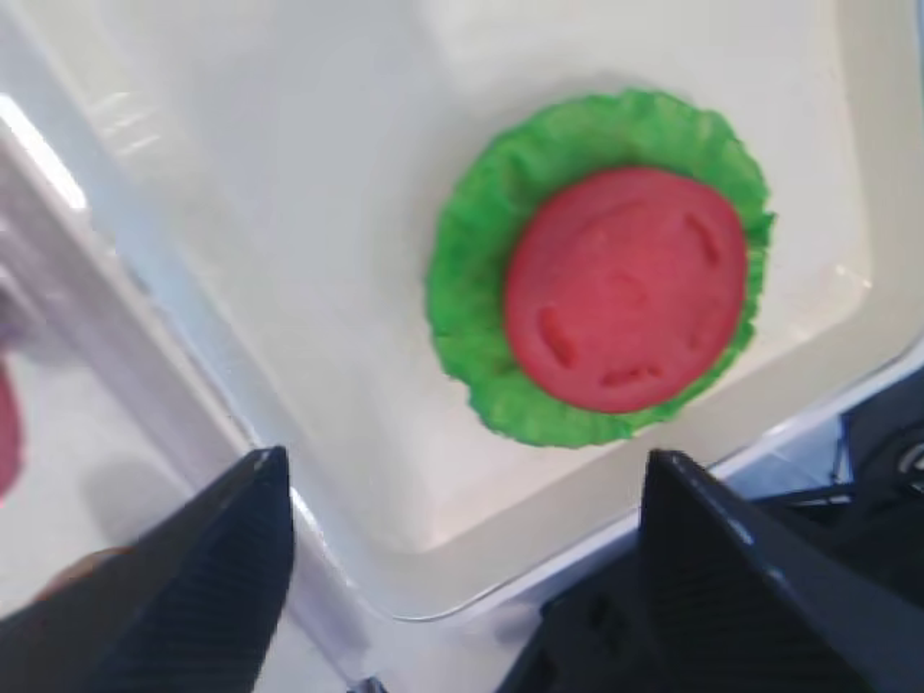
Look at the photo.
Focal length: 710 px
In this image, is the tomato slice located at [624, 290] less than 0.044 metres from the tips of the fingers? no
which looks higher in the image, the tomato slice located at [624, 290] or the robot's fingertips the tomato slice located at [624, 290]
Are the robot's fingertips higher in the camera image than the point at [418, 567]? yes
